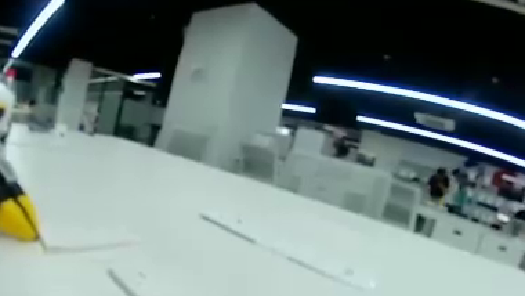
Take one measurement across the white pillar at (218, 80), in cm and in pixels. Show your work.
Real span ≈ 142.6 cm
Opposite edges: (175, 70), (285, 97)
Apparent span = √((285 − 175)² + (97 − 70)²) = 113 px
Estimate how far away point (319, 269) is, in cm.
33.3
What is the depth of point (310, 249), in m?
0.399
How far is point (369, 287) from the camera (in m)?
0.302
